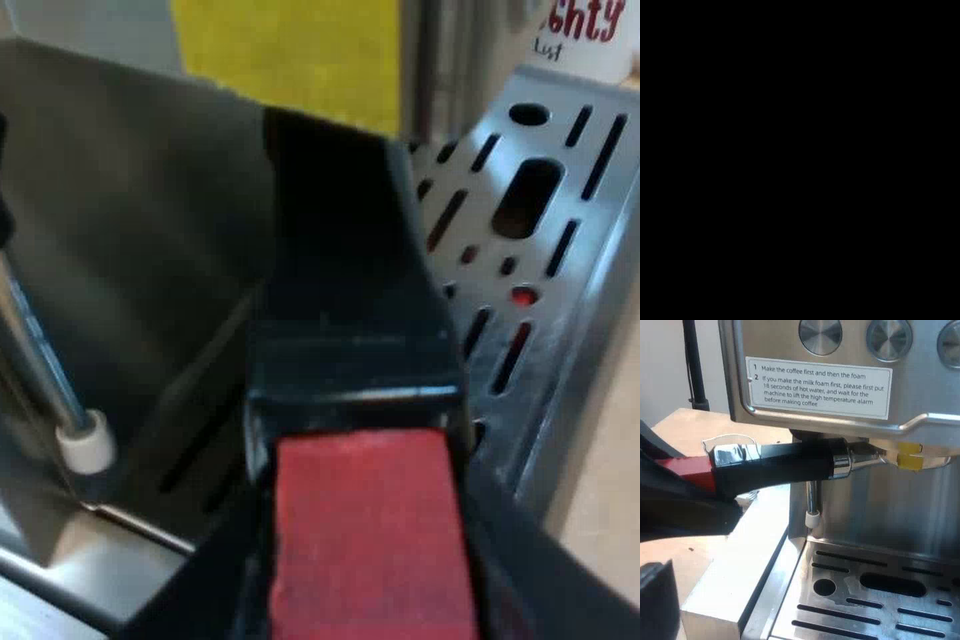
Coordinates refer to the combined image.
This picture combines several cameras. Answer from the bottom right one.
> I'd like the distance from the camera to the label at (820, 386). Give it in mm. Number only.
194
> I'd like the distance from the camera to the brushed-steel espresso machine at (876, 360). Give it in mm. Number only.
182
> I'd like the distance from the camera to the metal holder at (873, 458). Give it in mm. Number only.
262
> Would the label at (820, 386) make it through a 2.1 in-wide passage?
yep
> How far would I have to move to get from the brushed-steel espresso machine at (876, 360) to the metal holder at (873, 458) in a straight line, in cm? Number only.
8.8
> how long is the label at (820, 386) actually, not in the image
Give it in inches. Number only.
2.7
